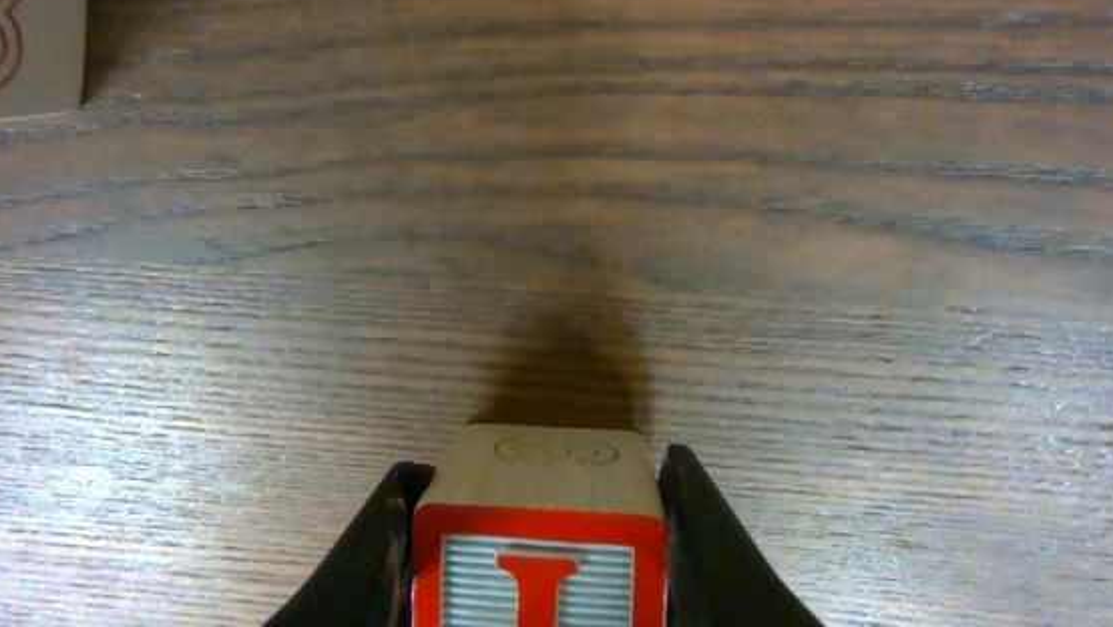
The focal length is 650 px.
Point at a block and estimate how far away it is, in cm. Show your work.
Pixel: (541, 533)
Opposite edges: (414, 525), (665, 525)
Apparent span = 665 - 414 = 251 px
Real span ≈ 3.0 cm
Distance from the camera = focal length · real span / apparent span = 650 · 3.0 / 251 = 7.8 cm
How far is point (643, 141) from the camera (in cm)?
9.1
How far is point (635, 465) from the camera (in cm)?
9.0
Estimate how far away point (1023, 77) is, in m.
0.084
